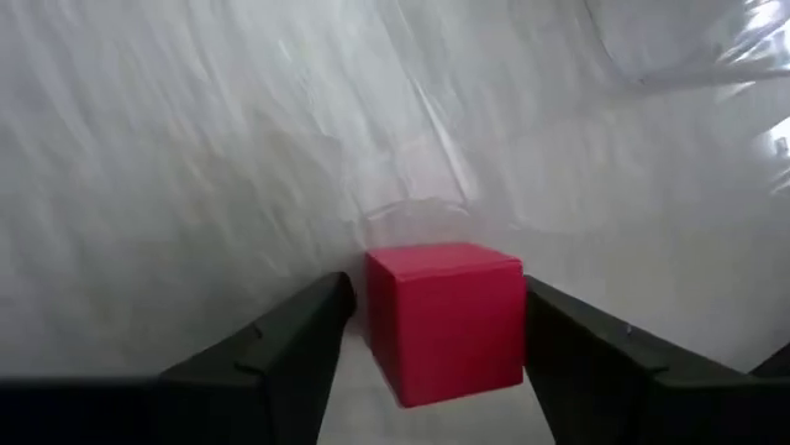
end effector tip to the red cube at (443, 323) distance: 2 cm.
